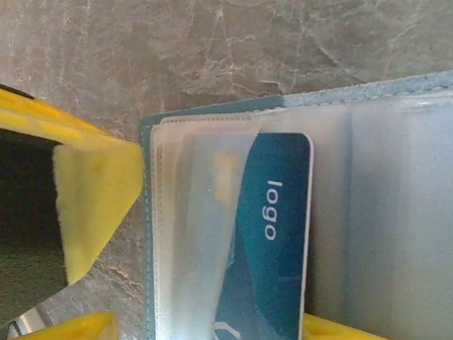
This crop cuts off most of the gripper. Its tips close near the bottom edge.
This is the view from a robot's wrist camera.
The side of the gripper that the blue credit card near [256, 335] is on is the right.
